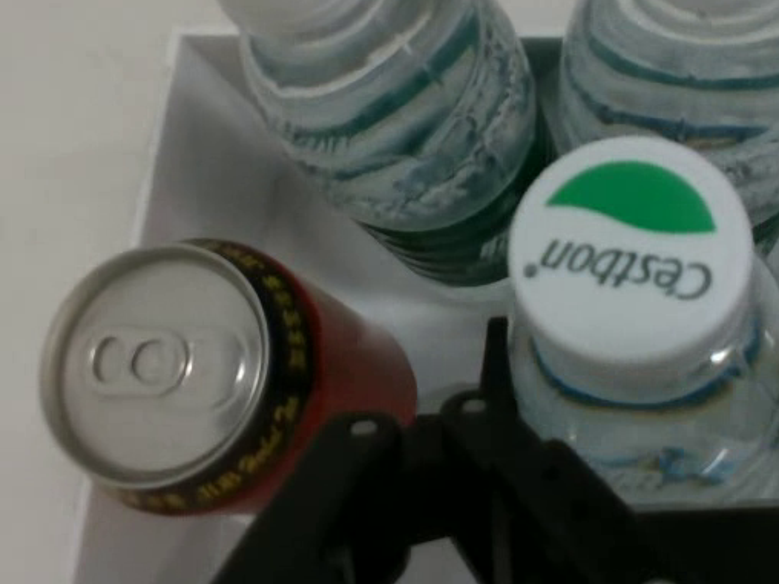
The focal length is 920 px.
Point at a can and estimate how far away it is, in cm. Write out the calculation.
Location: (195, 364)
Opposite edges: (68, 453), (334, 297)
Apparent size = sqrt((334 - 68)^2 + (453 - 297)^2) = 308 px
Physical size ≈ 7.0 cm
Distance = focal length * physical size / apparent size = 920 * 7.0 / 308 = 20.9 cm
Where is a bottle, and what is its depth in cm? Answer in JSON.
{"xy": [707, 39], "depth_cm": 16.3}
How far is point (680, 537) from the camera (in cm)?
11.3
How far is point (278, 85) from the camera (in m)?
0.177
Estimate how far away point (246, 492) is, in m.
0.207
